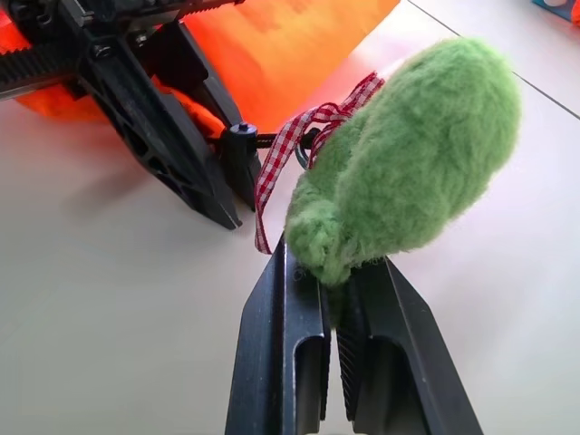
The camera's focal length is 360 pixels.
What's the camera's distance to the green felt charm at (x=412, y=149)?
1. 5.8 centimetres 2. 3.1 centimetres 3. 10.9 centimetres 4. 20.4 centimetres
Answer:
1.
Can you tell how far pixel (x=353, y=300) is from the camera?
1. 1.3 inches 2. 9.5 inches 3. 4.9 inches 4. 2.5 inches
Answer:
4.
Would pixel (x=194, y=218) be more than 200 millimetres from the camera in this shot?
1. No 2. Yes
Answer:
1.
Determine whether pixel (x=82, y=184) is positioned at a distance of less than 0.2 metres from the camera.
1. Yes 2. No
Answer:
1.
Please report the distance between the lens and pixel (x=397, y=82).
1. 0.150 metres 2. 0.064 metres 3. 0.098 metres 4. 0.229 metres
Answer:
2.
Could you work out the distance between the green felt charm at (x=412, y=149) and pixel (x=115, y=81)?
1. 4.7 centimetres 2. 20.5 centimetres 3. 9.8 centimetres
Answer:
3.
